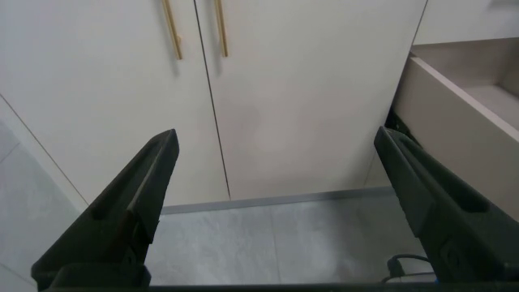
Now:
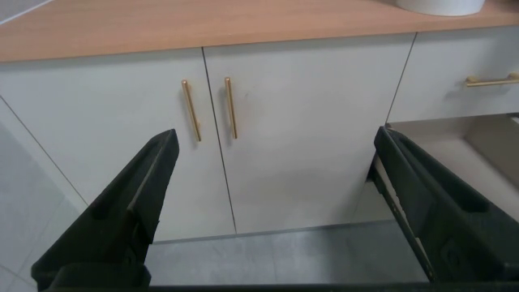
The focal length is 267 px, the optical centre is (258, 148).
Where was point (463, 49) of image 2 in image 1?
out of view
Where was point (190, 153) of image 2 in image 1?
[171, 81]
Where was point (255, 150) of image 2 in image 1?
[251, 80]
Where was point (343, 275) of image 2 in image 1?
[355, 249]
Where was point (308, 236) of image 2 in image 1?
[314, 206]
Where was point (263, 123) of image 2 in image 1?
[259, 39]
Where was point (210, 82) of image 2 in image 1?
out of view
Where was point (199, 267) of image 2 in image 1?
[188, 240]
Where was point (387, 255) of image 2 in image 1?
[405, 228]
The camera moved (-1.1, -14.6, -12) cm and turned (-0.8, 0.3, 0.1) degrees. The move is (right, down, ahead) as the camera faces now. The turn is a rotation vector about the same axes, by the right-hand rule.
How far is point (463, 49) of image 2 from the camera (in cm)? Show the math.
Match in image 1: out of view, so can't triangulate
Depth: about 52.3 cm
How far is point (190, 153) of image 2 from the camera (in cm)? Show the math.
Match in image 1: (171, 81)
Lens distortion: small
Without the rotation = (171, 81) rotated by (0.8, -0.3, -0.1) degrees = (169, 77)
Parallax in y = 77 - 153 = -76 px
Pixels from centre = 77 - 148 = -71 px
Depth = (focal length * move down - pixels from centre * move ahead) / parallax = (267 * (-14.6) - (-71) * (-12)) / (-76) = (-3898.2 - 852) / (-76) = -4750.2 / (-76) = 62.5 cm
